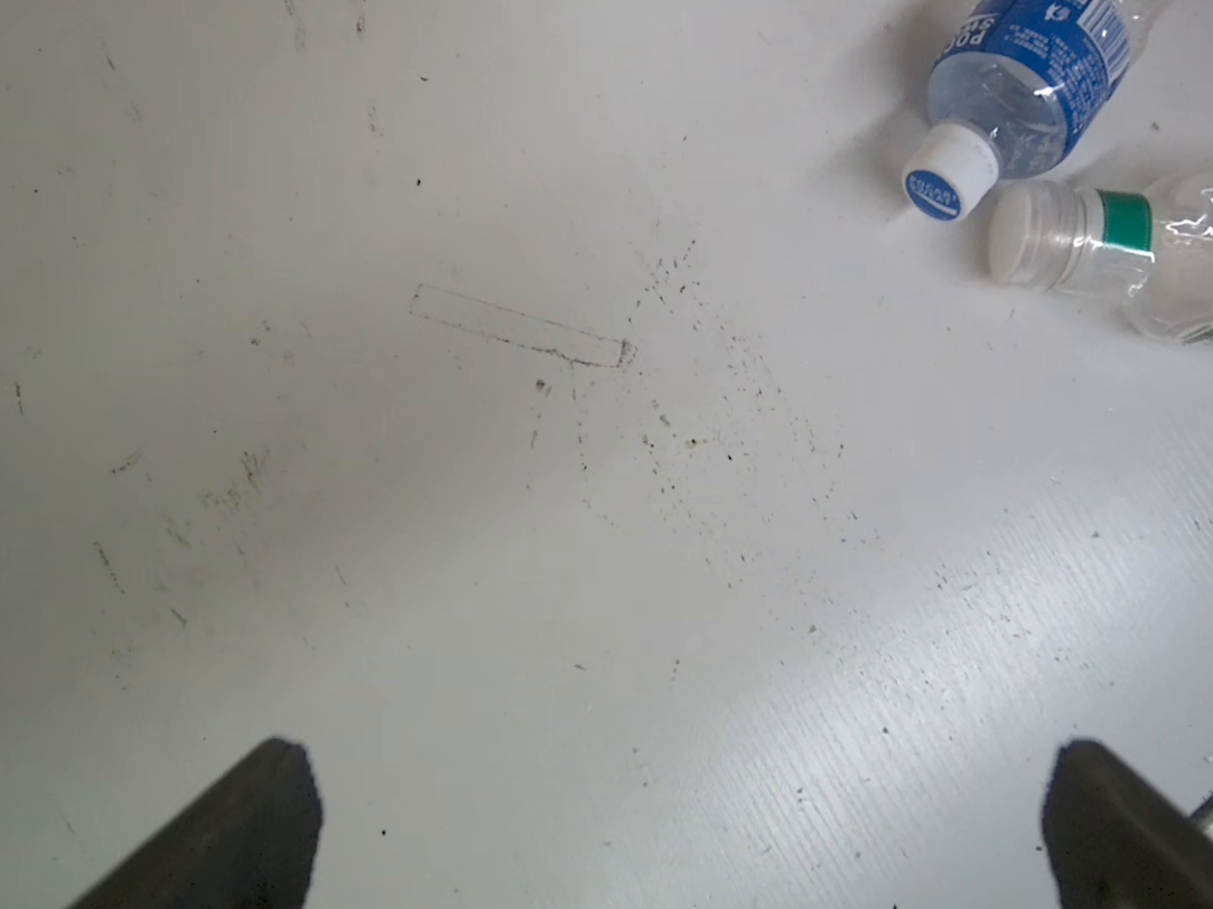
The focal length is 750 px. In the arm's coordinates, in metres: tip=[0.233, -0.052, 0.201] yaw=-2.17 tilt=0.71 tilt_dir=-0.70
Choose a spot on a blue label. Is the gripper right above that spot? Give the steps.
Blue label: at (1041, 20)
Spot straight below the gripper: (630, 638)
Error right in the image ≈ 0.147 m
Error up in the image ≈ 0.206 m
Image right, in the arm's axes = (cos(yaw), sin(yaw)) = (cos(-2.17), sin(-2.17)) = (-0.564, -0.826)
Image up, in the arm's axes = (-sin(yaw), cos(yaw)) = (0.826, -0.564)
Move = error right * image right + error up * image up = 0.147 * (-0.564, -0.826) + 0.206 * (0.826, -0.564) = (0.087, -0.238) m
Goal = tip + move = (0.233, -0.052) + (0.087, -0.238) = (0.320, -0.290) m
Distance to move = sqrt(0.087^2 + (-0.238)^2) = 0.253 m
Lined up (within 0.02 m)? 0.253 >= 0.02, so no
